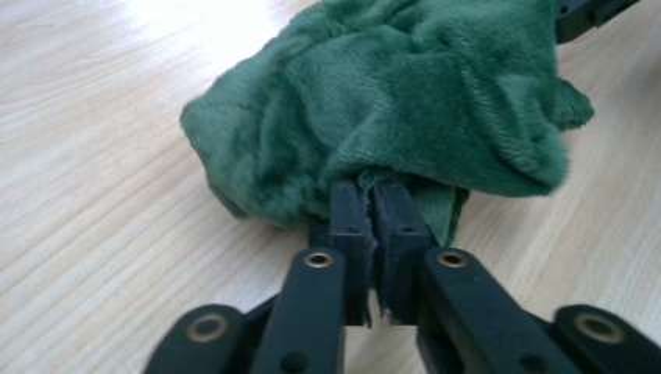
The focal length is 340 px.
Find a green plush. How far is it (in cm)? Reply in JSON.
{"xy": [407, 91], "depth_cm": 11.0}
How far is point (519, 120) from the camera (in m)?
0.093
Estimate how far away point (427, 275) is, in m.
0.070
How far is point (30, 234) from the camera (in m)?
0.148
